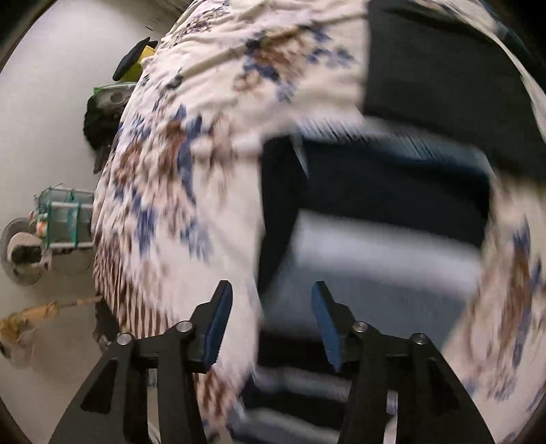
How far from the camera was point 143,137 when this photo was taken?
1.307 feet

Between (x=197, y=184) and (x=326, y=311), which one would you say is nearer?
(x=326, y=311)

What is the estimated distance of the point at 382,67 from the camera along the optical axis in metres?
0.18

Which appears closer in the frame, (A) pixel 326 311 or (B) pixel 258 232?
(A) pixel 326 311

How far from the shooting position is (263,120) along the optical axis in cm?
25.8

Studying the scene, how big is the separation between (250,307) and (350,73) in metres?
0.33

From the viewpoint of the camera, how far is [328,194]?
209 mm

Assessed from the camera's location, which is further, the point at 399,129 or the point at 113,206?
the point at 113,206

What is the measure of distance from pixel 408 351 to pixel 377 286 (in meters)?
0.12

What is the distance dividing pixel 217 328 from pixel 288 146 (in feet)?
0.69

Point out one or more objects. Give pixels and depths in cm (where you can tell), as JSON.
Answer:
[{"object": "black folded garment", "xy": [444, 72]}, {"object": "green-framed cart", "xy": [65, 222]}, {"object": "floral blanket", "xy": [191, 171], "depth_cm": 30.6}]

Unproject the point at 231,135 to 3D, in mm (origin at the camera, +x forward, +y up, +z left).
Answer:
(276, 138, 63)

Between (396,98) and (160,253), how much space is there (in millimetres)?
424

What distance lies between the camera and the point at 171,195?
325 millimetres

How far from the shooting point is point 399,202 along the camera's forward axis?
175 mm

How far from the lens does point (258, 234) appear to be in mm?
250

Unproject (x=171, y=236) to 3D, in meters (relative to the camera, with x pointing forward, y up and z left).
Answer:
(0.320, -0.009, 0.173)

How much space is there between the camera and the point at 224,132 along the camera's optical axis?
28.3 centimetres
